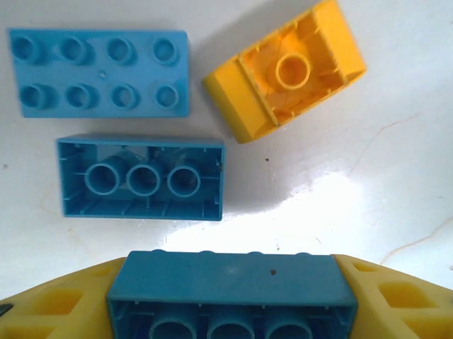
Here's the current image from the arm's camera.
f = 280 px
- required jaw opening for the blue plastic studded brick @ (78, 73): 0.031 m
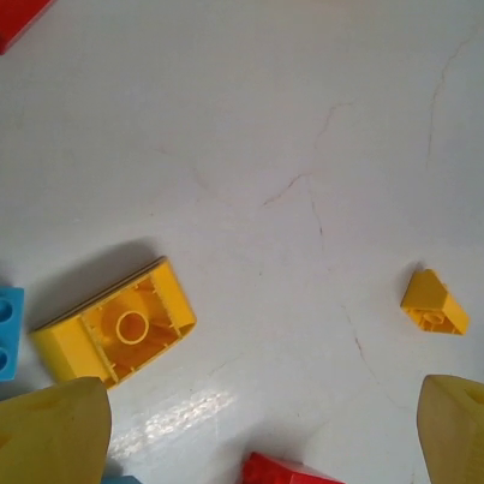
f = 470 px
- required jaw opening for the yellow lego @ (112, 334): 0.033 m
